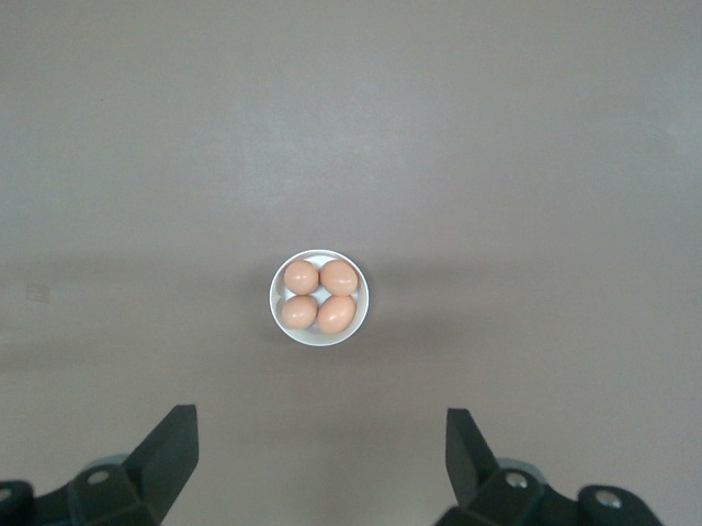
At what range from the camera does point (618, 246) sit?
0.56 metres

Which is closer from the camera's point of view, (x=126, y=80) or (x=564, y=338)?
(x=126, y=80)

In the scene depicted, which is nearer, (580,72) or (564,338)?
(580,72)

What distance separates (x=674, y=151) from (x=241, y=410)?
26.05 inches

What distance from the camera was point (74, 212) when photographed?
53.2 centimetres

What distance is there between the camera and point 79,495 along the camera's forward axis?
0.327 feet

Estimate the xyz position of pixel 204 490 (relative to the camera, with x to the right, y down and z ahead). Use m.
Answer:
(-0.210, 0.318, 0.592)

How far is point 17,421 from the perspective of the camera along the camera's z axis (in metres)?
0.57

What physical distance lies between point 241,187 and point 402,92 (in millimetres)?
231

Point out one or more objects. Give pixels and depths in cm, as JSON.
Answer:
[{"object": "bowl", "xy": [275, 301], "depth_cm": 52.1}]

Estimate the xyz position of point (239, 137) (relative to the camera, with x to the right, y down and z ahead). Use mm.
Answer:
(-141, -158, 524)

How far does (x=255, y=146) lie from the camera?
0.53m

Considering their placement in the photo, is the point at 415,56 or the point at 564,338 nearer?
the point at 415,56

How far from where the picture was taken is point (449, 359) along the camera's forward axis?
1.882ft

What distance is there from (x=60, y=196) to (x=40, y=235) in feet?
0.19

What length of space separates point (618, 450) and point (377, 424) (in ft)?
1.14

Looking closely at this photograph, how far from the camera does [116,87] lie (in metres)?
0.51

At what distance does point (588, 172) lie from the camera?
0.54 m
